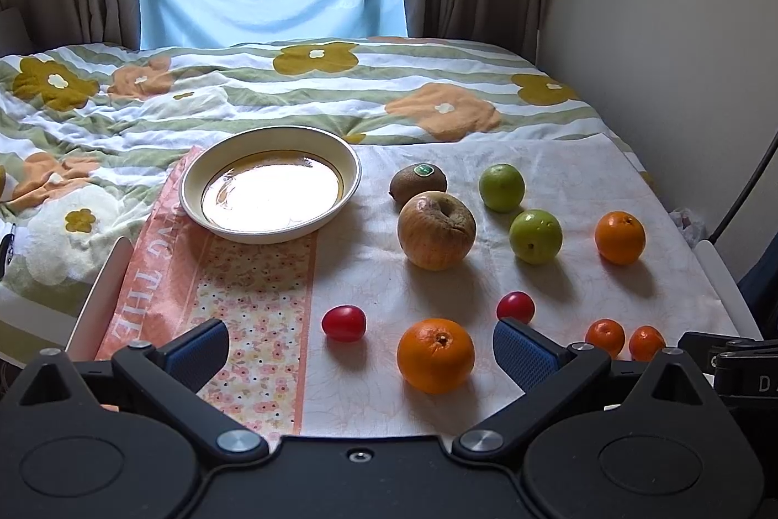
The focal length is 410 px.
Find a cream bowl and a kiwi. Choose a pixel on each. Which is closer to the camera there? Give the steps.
Cream bowl: pixel (308, 140), depth ~ 49.9 cm
Kiwi: pixel (413, 180), depth ~ 43.0 cm
Comparison: 43.0 < 49.9
Answer: kiwi
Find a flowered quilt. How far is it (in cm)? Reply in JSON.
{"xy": [66, 142], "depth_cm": 88.3}
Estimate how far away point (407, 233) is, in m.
0.354
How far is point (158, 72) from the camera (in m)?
1.157
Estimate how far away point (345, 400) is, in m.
0.286
